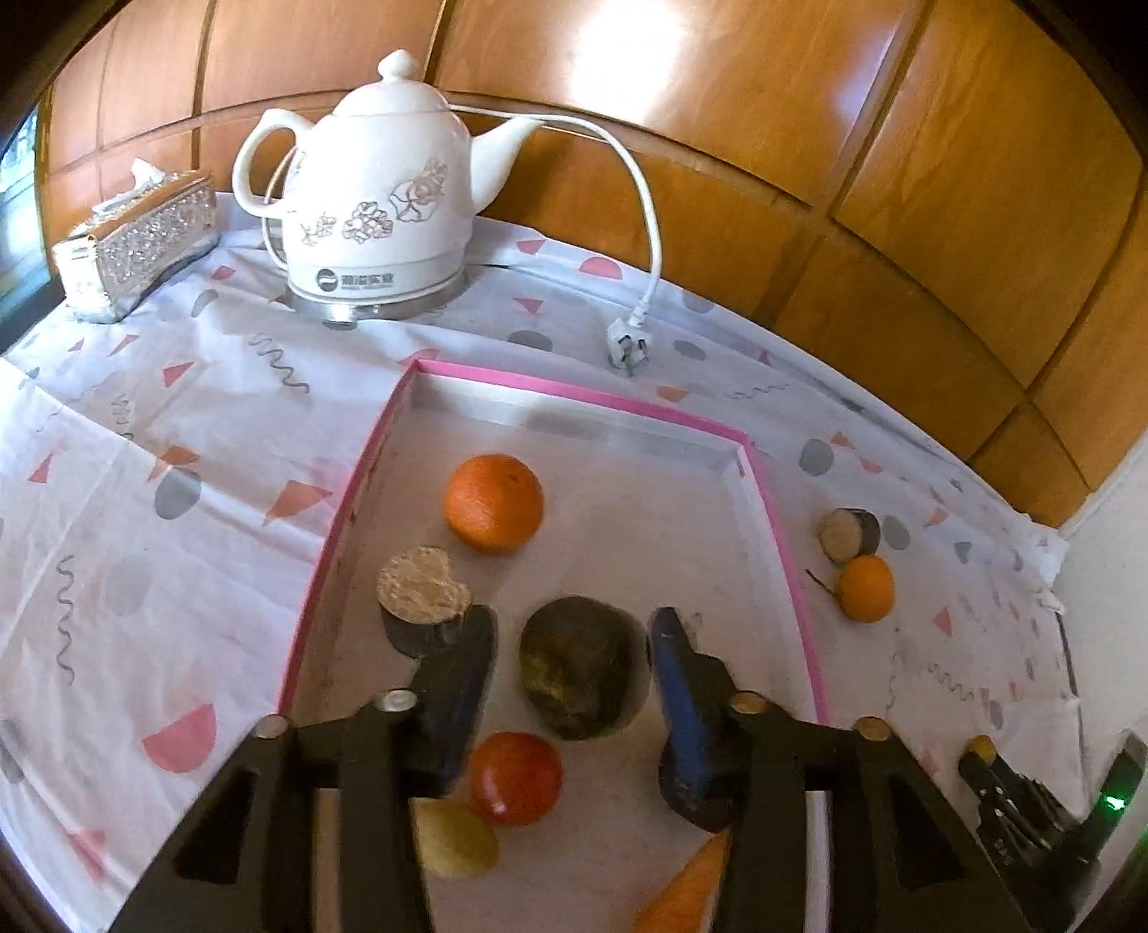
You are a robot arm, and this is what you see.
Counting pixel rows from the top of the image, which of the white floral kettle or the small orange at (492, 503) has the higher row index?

the small orange

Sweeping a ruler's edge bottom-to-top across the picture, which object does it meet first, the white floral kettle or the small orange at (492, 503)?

the small orange

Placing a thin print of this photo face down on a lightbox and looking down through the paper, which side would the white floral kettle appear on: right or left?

right

